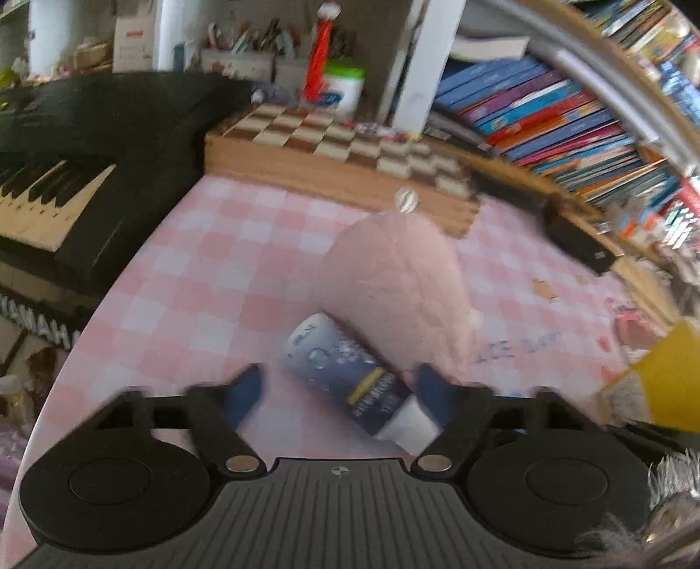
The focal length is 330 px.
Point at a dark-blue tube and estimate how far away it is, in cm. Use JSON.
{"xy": [350, 377], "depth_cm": 16.4}
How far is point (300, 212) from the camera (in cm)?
30.0
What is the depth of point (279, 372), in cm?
18.9
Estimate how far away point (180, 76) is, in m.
0.364
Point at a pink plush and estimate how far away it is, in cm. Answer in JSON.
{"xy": [393, 280], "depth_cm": 16.2}
